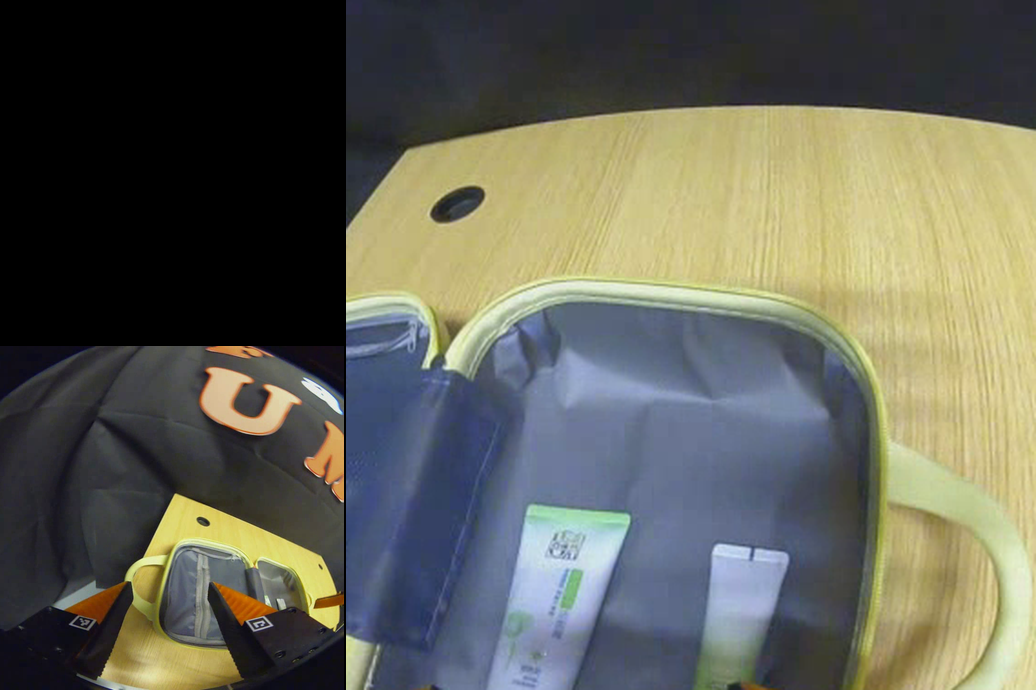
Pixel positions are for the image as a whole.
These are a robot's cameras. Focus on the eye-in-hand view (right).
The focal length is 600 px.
**Question:** Which of the suitcase at pixel x=512, y=547 and the white tube at pixel x=552, y=634 is the camera farther from?
(A) the white tube
(B) the suitcase
**Answer:** B

**Question:** Pixel x=424, y=328 and pixel x=377, y=84: which of them is farther from the lens?
(A) pixel x=377, y=84
(B) pixel x=424, y=328
**Answer:** A

**Question:** distance camera pixel x=595, y=113
(A) 114.2 centimetres
(B) 54.5 centimetres
**Answer:** B

**Question:** How much distance separates the camera from pixel x=996, y=406?
(A) 56.6 centimetres
(B) 32.0 centimetres
**Answer:** B

